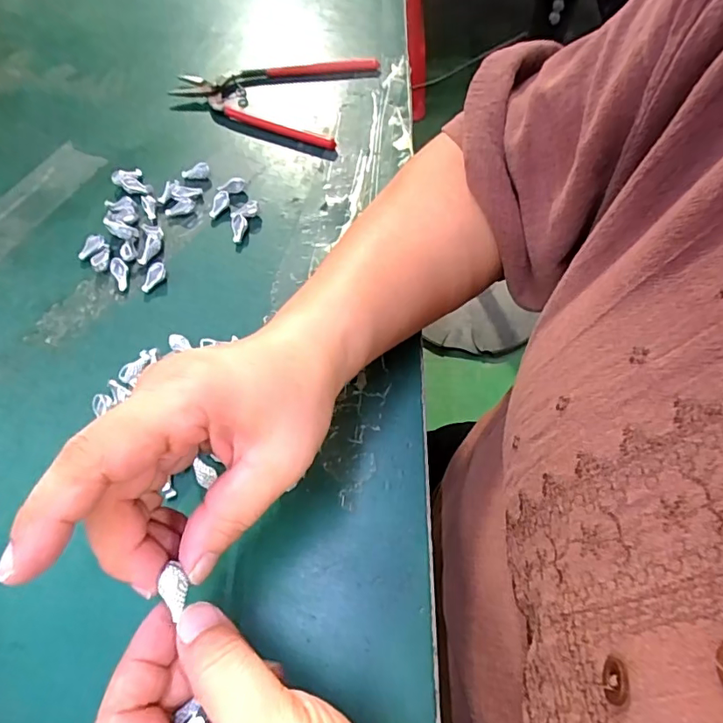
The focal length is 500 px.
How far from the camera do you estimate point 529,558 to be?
208 mm

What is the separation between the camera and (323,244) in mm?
344

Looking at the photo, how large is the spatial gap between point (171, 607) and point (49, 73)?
0.459 m

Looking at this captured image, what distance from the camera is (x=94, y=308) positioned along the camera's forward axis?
0.324m

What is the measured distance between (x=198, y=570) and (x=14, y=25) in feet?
1.759

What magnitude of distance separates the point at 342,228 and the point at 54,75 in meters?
0.298

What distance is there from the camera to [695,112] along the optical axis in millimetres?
172

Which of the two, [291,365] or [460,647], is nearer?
[291,365]

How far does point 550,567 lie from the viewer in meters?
0.191

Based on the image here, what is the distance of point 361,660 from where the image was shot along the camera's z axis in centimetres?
23.0

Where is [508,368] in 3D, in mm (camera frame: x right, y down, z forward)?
(326, 15, 1116)

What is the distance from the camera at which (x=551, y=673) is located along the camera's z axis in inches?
7.20

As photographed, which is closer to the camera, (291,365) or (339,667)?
(291,365)

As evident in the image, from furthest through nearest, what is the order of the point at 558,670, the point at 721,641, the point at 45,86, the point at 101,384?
the point at 45,86 → the point at 101,384 → the point at 558,670 → the point at 721,641

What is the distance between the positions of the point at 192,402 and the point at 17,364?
20.5 cm

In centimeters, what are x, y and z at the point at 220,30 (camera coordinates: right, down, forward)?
(-13.0, -30.5, 46.4)

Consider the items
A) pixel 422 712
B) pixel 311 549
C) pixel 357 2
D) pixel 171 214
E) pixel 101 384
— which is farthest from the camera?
pixel 357 2

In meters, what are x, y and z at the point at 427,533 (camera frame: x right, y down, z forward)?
(0.034, 0.087, 0.256)

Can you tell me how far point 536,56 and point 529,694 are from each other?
326mm

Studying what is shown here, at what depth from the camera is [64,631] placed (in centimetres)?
23.3

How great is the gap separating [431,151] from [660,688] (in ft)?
0.881

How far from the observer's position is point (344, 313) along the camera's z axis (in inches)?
9.02
